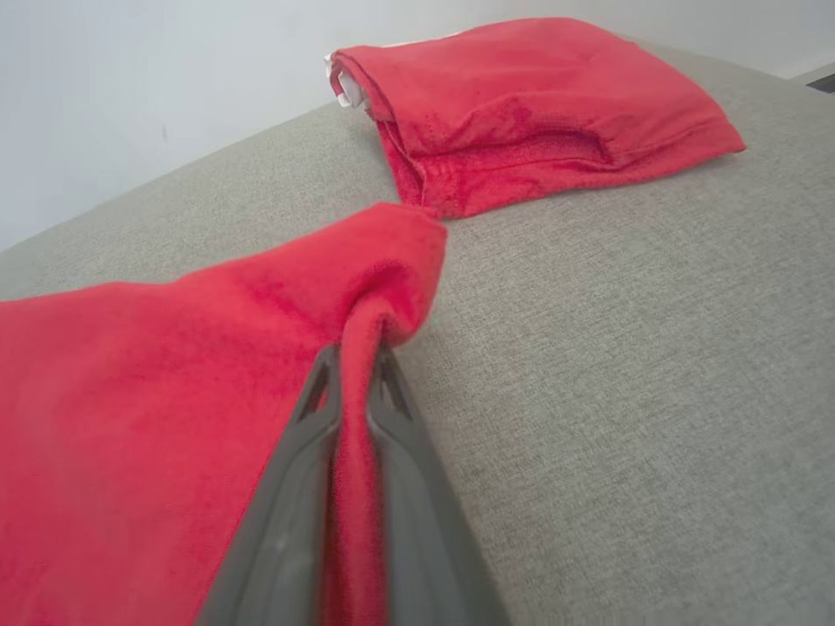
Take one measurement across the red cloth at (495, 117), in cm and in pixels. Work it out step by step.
Physical span ≈ 14.1 cm
Edge pixels: (381, 136), (695, 85)
Apparent span = √((695 - 381)² + (136 - 85)²) = 318 px
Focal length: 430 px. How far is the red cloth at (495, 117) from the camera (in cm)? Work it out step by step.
Distance = focal length × physical span / apparent span = 430 × 14.1 / 318 = 19.1 cm
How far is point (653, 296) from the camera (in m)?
0.153
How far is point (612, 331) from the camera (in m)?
0.149
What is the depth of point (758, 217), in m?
0.161
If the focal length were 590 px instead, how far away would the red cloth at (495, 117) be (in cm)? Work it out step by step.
Distance = focal length × physical span / apparent span = 590 × 14.1 / 318 = 26.2 cm
